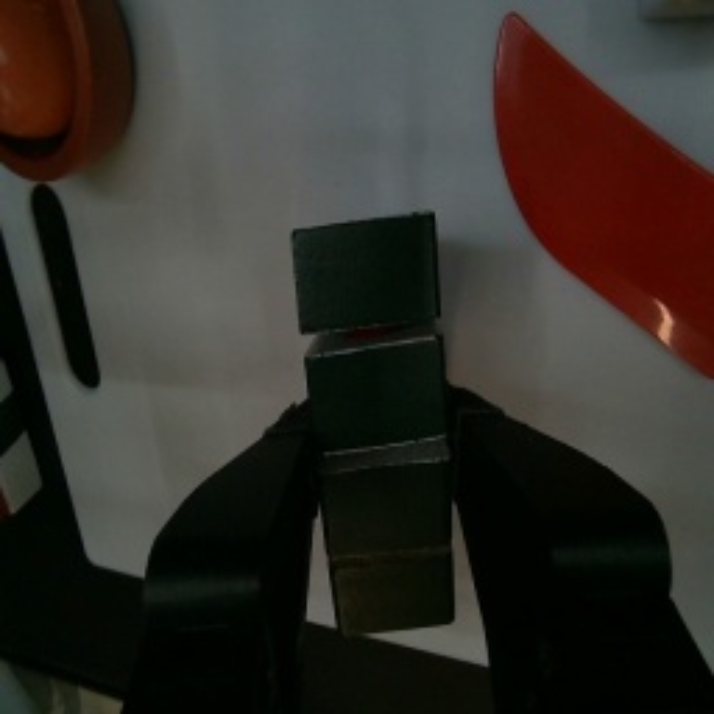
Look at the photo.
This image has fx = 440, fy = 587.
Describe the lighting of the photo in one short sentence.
The photo is dimly lit, leaving much of the scene dark.
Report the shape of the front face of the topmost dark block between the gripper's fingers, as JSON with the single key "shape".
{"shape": "rectangle"}
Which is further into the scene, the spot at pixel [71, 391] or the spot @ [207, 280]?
the spot at pixel [71, 391]
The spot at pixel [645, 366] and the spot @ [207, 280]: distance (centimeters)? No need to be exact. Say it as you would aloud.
nineteen centimetres
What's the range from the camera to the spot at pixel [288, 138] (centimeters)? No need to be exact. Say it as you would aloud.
eighteen centimetres
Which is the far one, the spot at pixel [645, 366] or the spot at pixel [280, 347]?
the spot at pixel [280, 347]
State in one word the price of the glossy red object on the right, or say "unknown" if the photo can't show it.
Unknown
